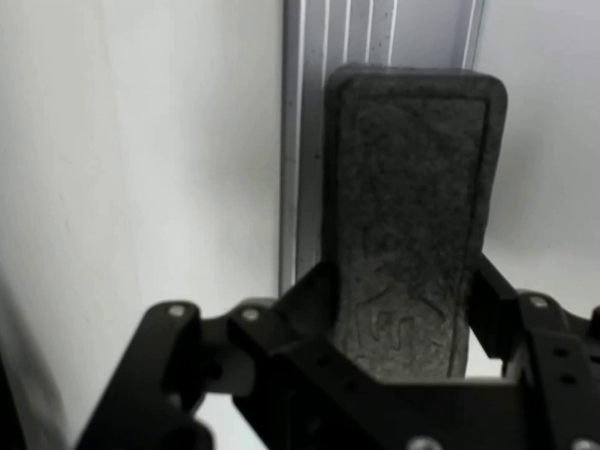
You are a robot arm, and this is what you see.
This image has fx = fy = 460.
Q: Need depth of the grey tray at (357, 31) from the camera. Reply in plain English.
A: 6.1in or so.
Q: Need depth of point (571, 400) from the camera. Reply in plain English.
A: 3.2in or so.
Q: Need depth of point (445, 284) from the camera. Reply in plain English.
A: 5.9in or so.
Q: Need depth of point (419, 391) from the camera. Reply in plain English.
A: 3.7in or so.
Q: Need depth of point (150, 200) from the camera. Reply in plain English.
A: 14.0in or so.
Q: Need depth of point (98, 160) from the camera. Reply in plain English.
A: 16.0in or so.
Q: Find the distance between point (55, 322) and the camera. Reply in plain English.
A: I'd say 26.4in.
Q: Say the depth of point (352, 275). Reply in plain English.
A: 5.8in, roughly.
